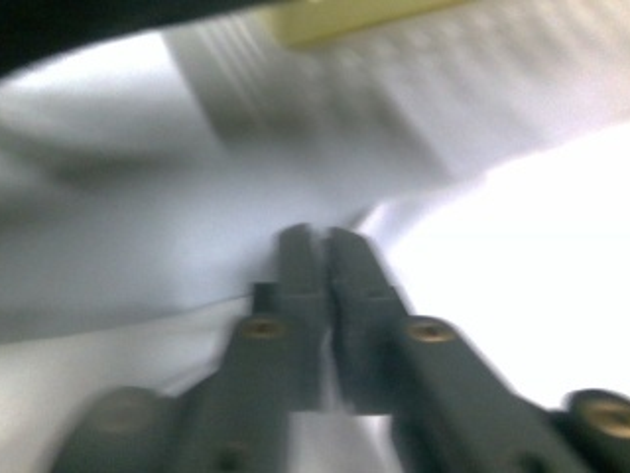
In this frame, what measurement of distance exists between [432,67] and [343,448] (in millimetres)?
134

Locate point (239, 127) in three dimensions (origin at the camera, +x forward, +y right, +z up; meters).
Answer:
(0.141, -0.025, 0.036)

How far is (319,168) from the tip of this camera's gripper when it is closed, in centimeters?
3.8

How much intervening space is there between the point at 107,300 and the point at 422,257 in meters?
0.088

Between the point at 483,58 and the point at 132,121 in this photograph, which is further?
the point at 483,58

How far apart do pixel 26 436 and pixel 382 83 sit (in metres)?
0.149

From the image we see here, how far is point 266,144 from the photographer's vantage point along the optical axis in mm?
138

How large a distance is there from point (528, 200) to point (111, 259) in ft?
0.414

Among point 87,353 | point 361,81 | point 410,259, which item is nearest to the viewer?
point 87,353

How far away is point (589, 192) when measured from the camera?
141mm

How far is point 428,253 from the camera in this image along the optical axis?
0.126 metres

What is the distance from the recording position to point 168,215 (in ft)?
0.405

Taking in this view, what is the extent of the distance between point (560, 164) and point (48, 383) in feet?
0.537

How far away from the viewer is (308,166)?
13.6cm

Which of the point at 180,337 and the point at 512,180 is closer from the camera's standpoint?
the point at 180,337

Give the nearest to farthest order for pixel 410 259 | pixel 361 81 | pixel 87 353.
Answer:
pixel 87 353 < pixel 410 259 < pixel 361 81

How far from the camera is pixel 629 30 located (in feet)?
0.593

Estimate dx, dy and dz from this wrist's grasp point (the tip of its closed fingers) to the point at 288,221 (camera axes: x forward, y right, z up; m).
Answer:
(0.013, -0.008, 0.013)

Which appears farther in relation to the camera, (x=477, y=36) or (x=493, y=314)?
(x=477, y=36)

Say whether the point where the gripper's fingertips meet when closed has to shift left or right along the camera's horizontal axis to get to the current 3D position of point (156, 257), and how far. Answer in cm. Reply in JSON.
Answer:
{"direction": "left", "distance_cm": 4.4}

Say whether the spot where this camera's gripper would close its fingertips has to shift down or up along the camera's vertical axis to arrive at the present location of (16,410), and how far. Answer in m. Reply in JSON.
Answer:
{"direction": "down", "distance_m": 0.035}

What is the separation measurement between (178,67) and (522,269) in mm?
132

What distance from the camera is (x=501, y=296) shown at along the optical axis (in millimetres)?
121

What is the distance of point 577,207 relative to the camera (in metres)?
0.138

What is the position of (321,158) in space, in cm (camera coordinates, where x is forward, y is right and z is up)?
(13.8, 0.2, 2.5)

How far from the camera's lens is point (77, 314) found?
0.108 metres

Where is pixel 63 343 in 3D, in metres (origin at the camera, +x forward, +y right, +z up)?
(0.104, -0.065, -0.028)
